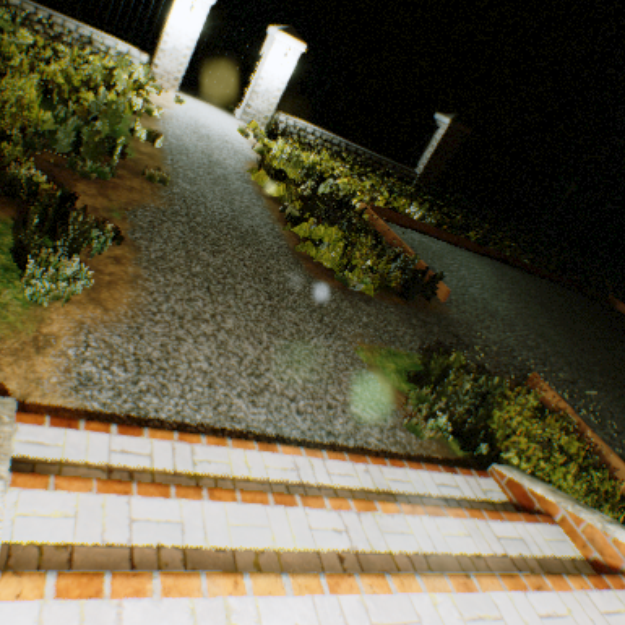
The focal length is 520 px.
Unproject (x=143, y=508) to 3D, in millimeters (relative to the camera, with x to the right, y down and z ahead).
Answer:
(-680, 768, 2204)

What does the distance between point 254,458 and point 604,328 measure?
9479 millimetres

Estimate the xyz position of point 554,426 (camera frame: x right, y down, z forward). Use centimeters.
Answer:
(238, 108, 548)

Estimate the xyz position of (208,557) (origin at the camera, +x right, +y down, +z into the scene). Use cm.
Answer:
(-41, 93, 218)

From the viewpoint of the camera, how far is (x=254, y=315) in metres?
4.63

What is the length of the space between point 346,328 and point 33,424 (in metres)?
3.37

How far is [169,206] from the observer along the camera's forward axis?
5.80 metres

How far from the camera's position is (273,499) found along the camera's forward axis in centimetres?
258

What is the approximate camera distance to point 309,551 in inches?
96.4

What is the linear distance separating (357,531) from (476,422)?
240 centimetres

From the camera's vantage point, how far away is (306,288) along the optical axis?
5.69 metres

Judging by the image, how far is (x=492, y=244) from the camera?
1266 centimetres

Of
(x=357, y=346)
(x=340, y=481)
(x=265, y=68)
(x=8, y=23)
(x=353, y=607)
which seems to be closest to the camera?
(x=353, y=607)

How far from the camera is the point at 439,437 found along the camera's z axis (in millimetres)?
4577

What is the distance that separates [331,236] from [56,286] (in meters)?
4.58

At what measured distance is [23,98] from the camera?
597cm

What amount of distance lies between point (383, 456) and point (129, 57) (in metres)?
10.2

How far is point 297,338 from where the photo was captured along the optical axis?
469 centimetres

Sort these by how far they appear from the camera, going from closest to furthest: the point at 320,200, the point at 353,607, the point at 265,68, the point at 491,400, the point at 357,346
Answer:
1. the point at 353,607
2. the point at 491,400
3. the point at 357,346
4. the point at 320,200
5. the point at 265,68

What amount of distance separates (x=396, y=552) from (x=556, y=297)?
9.35 m

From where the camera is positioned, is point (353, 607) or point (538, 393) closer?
point (353, 607)

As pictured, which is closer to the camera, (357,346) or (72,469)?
(72,469)

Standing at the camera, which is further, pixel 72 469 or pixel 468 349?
pixel 468 349
